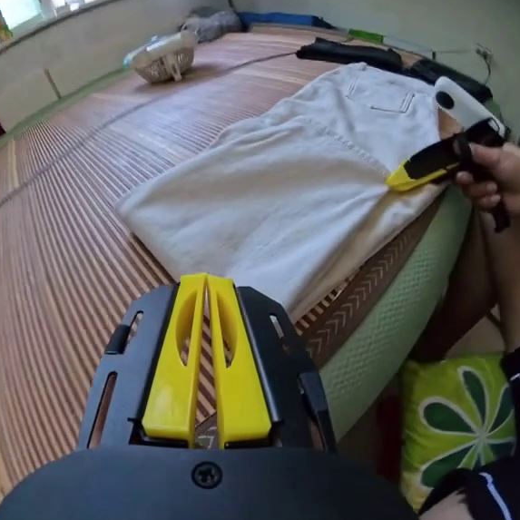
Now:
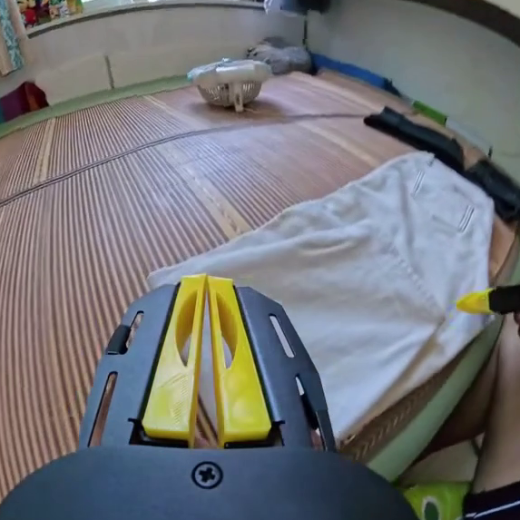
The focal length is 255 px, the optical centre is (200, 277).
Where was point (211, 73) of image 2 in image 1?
[143, 52]
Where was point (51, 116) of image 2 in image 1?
[9, 139]
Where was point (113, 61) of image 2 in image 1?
[53, 73]
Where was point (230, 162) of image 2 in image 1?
[175, 117]
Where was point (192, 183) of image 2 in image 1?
[145, 142]
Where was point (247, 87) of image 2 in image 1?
[181, 56]
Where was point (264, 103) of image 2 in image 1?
[200, 66]
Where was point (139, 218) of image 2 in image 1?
[104, 180]
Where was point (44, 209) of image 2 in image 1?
[23, 206]
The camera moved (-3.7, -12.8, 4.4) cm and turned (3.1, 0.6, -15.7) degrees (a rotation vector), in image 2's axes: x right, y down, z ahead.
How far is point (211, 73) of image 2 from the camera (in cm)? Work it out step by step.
Same point in image 1: (143, 52)
Lens distortion: too large to triangulate
Depth ≈ 87.9 cm
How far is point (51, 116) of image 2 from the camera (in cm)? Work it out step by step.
Same point in image 1: (9, 139)
Lens distortion: too large to triangulate
Depth ≈ 124.3 cm
